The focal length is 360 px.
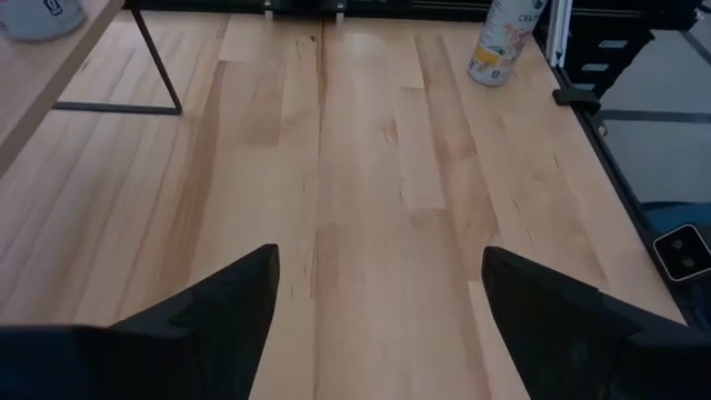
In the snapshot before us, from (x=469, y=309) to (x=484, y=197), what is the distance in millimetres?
128

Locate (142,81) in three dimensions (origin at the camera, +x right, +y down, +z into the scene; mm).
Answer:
(-271, -154, 449)

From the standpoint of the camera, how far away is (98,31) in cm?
27.7

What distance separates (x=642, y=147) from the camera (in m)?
1.60

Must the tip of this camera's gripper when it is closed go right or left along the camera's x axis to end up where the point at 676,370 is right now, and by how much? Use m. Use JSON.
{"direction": "right", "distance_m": 0.035}

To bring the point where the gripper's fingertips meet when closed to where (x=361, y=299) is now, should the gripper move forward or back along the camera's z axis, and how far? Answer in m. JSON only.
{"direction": "forward", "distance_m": 0.205}

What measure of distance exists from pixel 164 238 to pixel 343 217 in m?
0.17

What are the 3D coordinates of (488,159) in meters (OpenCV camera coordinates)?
(0.151, -0.051, 0.415)

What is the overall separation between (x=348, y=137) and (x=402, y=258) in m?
0.16

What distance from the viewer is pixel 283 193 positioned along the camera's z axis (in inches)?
14.57

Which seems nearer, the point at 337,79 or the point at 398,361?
the point at 398,361

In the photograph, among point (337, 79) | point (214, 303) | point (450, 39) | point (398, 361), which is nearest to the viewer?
point (214, 303)

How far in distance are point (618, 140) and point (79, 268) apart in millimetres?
1959

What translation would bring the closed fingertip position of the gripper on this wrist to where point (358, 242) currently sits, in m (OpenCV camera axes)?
(-0.010, 0.018, 0.236)

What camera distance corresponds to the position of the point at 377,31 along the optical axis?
0.54 meters

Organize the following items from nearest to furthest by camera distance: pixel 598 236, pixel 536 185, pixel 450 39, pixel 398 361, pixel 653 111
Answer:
pixel 398 361 < pixel 598 236 < pixel 536 185 < pixel 450 39 < pixel 653 111

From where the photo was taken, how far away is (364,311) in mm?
310

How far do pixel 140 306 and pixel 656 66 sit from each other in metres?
2.60

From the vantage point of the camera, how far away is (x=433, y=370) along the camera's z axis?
287mm

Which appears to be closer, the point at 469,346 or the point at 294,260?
the point at 469,346

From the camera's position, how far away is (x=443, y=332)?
30.4 centimetres

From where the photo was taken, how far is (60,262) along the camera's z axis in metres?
0.31

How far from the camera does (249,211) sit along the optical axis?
356 mm

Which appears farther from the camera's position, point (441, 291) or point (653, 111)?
point (653, 111)

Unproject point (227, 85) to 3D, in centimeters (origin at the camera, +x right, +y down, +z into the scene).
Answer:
(-16.6, -15.1, 45.6)

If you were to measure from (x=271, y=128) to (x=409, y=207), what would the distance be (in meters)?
0.18

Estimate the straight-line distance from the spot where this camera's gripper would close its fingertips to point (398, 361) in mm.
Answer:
211
